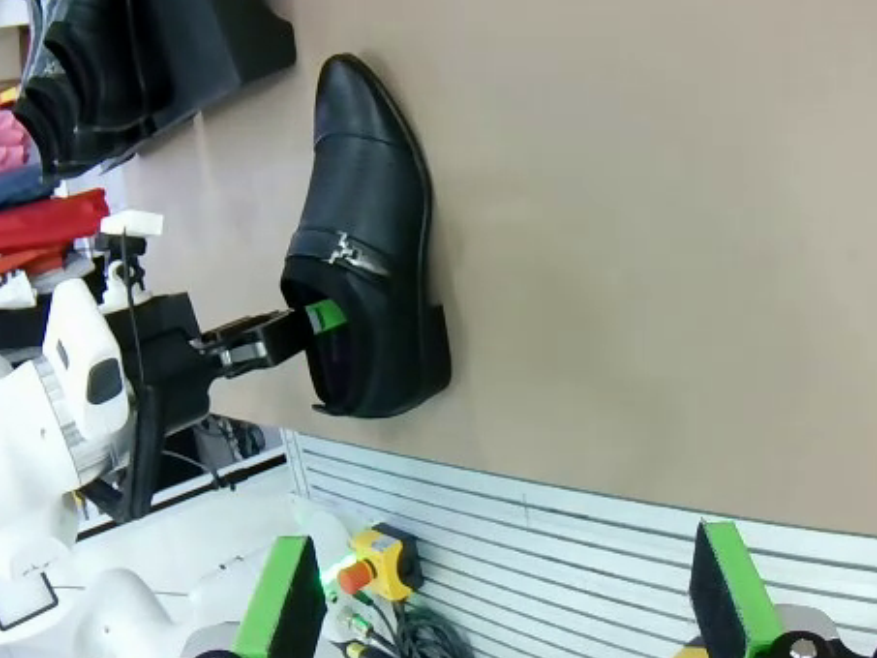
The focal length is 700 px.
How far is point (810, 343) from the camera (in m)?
0.343
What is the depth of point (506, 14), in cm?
41.5
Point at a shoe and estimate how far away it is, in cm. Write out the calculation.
Pixel: (361, 239)
Opposite edges: (334, 57), (377, 417)
Apparent size = sqrt((377 - 334)^2 + (417 - 57)^2) = 363 px
Actual size: about 27.2 cm
Distance = focal length * actual size / apparent size = 700 * 27.2 / 363 = 52.5 cm
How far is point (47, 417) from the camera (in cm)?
35.8
